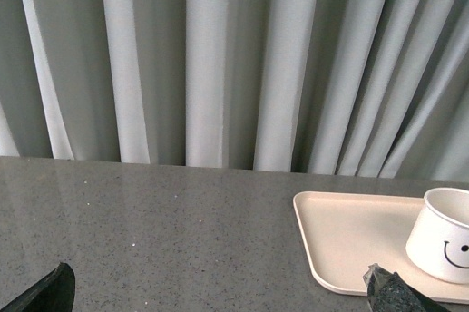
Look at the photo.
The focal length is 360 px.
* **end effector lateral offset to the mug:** 27.8 centimeters right
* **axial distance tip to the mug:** 24.4 centimeters
